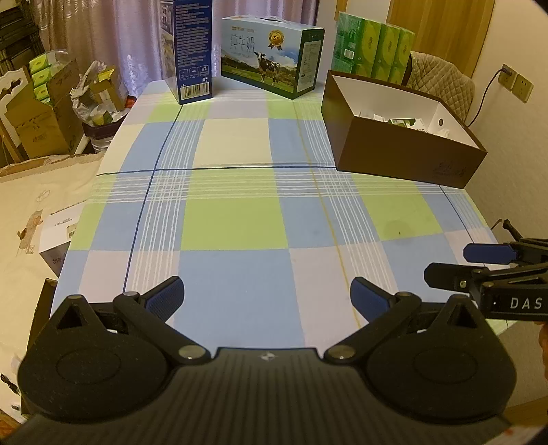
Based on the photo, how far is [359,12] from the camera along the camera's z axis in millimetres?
723

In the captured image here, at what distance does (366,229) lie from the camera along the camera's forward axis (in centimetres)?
38.7

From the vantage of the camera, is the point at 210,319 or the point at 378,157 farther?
the point at 378,157

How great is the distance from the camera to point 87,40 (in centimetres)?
98.0

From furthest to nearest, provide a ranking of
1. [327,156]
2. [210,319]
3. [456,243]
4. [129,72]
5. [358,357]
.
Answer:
[129,72]
[327,156]
[456,243]
[210,319]
[358,357]

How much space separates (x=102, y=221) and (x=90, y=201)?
64 mm

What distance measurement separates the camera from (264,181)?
436 millimetres

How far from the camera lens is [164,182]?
0.42 meters

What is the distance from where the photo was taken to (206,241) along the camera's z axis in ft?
1.15

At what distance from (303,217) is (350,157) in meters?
0.16

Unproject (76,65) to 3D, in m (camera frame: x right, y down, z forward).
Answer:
(-1.052, -0.844, 0.910)

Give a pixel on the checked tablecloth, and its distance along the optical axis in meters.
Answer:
(233,219), 0.380 meters

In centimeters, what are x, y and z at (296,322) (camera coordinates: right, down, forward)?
(3.3, 12.3, 28.6)

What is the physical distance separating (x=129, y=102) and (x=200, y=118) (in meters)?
0.78

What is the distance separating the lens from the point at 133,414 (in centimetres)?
3.5

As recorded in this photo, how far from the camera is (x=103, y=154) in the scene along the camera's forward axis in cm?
88.2

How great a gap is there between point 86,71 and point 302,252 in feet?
5.37

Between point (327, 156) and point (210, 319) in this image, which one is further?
point (327, 156)
